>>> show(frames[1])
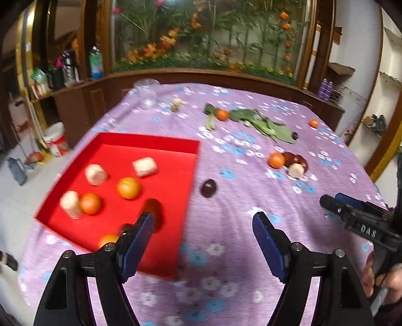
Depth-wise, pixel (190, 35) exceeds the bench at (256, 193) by 75 cm.
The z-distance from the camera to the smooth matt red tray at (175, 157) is 31 cm.
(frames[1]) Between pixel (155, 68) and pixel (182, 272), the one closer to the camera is pixel (182, 272).
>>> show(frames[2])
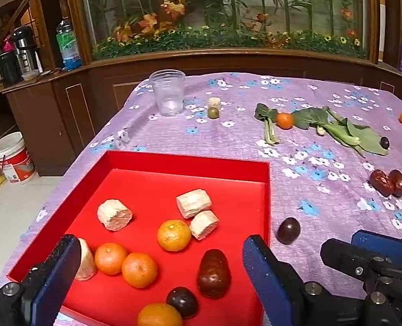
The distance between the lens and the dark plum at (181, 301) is 17 cm.
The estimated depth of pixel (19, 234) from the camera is 112 cm.
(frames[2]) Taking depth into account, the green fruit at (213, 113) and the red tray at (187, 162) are 19 cm apart.
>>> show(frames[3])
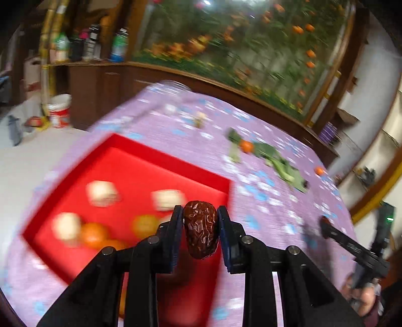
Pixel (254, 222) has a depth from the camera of 24 cm.
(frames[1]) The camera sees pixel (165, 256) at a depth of 17 cm.
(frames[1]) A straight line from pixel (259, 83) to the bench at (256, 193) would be 130 cm long.
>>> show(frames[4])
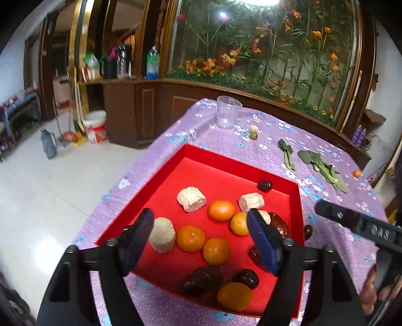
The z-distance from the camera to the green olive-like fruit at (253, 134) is 42 cm.
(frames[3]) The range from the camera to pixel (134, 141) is 24 cm.
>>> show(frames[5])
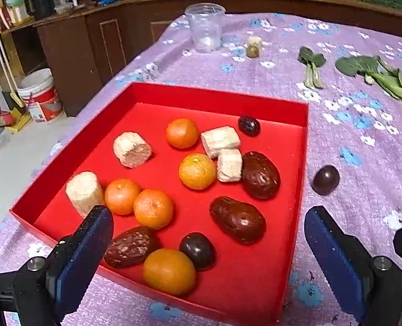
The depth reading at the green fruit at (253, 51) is 43 cm.
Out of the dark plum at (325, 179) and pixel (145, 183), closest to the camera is the dark plum at (325, 179).
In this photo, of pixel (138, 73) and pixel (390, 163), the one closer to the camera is pixel (390, 163).
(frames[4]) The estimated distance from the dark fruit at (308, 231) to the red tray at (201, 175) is 21 cm.
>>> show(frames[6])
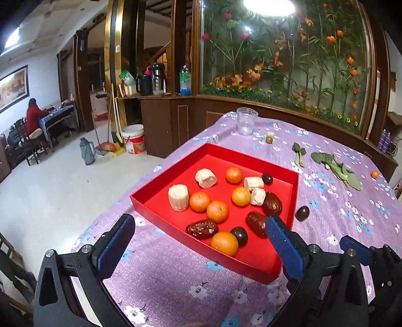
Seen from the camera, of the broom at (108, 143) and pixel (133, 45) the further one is the broom at (108, 143).
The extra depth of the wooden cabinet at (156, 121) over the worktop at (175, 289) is 142 cm.
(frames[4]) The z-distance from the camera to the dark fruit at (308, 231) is 19 cm.
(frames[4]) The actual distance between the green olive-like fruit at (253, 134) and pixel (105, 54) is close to 198 cm.
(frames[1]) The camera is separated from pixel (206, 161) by 30 cm.
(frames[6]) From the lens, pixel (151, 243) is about 19 cm away.
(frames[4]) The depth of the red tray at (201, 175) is 28 cm.
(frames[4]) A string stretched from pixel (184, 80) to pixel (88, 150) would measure 128 cm.
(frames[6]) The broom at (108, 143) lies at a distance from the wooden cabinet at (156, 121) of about 96 cm.
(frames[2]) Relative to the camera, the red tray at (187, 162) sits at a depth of 33 cm.
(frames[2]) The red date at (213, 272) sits 19 cm from the camera.
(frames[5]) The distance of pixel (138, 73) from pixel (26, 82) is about 176 cm.
